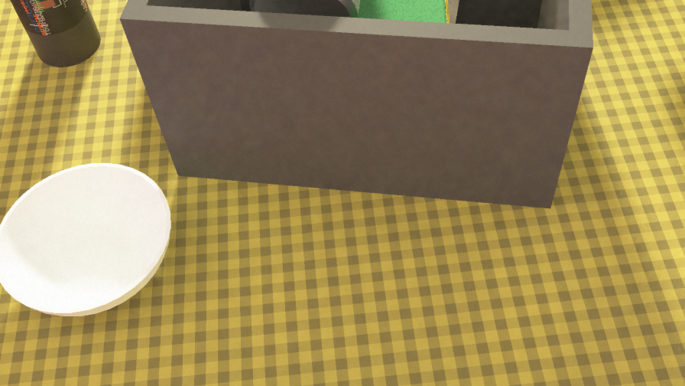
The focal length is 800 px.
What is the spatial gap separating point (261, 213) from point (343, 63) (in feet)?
0.530

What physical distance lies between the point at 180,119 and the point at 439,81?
0.200 meters

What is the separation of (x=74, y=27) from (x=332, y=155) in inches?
11.13

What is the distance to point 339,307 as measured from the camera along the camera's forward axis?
582 mm

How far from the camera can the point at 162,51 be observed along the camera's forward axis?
0.543m

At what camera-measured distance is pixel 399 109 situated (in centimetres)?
55.4

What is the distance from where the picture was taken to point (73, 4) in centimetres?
70.4

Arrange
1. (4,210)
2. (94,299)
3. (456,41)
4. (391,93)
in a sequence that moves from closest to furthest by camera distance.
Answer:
(456,41) < (391,93) < (94,299) < (4,210)

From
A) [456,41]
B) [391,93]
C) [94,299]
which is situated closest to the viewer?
[456,41]

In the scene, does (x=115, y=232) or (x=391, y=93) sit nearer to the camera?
(x=391, y=93)

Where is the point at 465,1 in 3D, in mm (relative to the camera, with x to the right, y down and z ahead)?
(108, -168, 705)

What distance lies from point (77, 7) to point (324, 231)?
307 millimetres

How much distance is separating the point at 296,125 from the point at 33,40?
11.67 inches

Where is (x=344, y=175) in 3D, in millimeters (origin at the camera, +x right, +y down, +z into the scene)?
(1, -14, 625)

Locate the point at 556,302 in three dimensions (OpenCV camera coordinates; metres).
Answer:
(0.153, 0.078, 0.574)

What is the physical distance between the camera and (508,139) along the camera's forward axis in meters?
0.562

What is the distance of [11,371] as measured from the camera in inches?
22.33

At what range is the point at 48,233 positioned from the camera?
619mm

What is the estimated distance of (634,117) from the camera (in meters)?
0.669

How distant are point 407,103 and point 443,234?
0.117 m

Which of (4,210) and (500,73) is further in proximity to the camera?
(4,210)

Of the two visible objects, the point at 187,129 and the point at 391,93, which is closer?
the point at 391,93

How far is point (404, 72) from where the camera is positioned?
0.524 m
